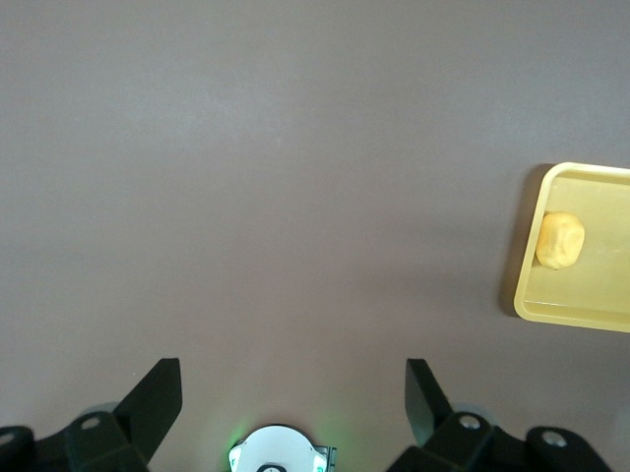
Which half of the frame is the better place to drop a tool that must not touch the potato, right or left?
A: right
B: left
B
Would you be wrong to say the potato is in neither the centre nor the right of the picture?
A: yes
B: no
A
